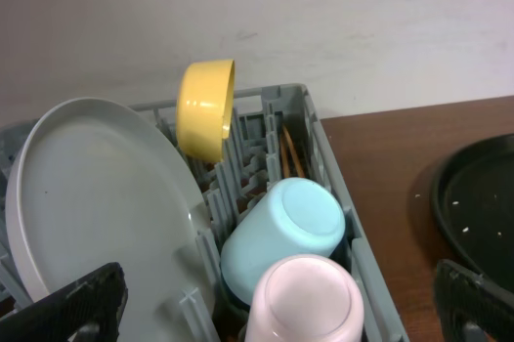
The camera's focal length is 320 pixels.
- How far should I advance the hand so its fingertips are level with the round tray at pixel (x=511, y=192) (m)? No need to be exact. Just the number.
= 0.24
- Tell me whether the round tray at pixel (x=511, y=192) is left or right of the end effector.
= right
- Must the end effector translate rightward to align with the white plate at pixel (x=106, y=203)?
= No.
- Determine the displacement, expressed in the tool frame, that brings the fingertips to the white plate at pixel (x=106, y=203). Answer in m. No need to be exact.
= left by 0.12, down by 0.05 and forward by 0.11
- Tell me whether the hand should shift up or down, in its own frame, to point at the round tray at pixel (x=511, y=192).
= down
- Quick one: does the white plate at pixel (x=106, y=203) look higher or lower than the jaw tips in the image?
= Higher.
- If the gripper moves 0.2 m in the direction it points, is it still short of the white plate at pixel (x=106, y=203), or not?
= No.
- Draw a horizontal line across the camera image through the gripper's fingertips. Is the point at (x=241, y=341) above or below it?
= Below.
